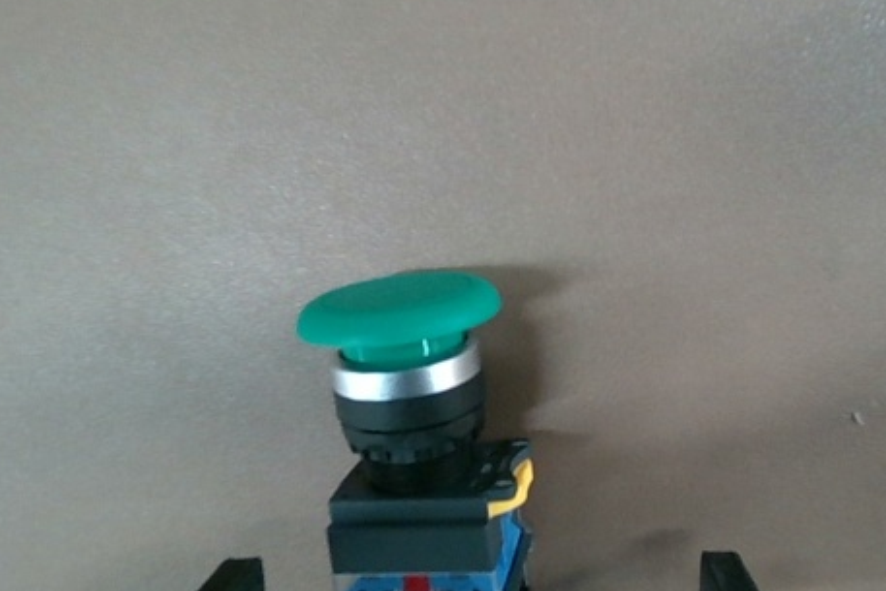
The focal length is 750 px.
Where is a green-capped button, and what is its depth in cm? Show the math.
Pixel: (400, 320)
Opposite edges: (303, 340), (499, 301)
Span in pixels = √((499 - 303)² + (340 - 301)²) = 200 px
Real span ≈ 3.8 cm
Depth = focal length × real span / span in pixels = 750 × 3.8 / 200 = 14.2 cm
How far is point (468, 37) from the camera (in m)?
0.153
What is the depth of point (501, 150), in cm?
15.6
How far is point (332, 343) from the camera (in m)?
0.141
